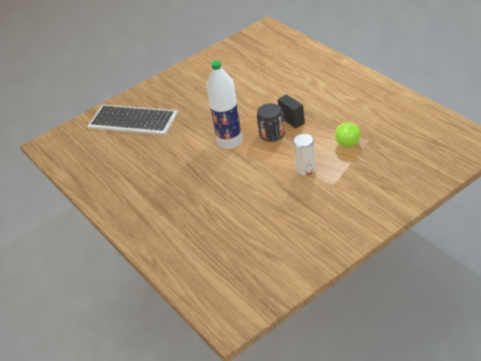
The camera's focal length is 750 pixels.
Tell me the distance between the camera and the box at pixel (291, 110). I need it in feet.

~8.2 ft.

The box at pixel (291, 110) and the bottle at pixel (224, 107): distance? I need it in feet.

~0.8 ft.

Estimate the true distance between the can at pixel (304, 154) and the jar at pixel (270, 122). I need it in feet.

~0.7 ft.

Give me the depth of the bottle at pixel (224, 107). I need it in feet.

~7.9 ft.

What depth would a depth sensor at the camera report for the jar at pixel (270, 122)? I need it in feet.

~8.1 ft.

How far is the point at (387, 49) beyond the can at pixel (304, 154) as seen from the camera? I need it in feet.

~5.4 ft.

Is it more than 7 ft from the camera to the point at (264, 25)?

Yep.

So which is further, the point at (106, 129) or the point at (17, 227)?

The point at (17, 227).

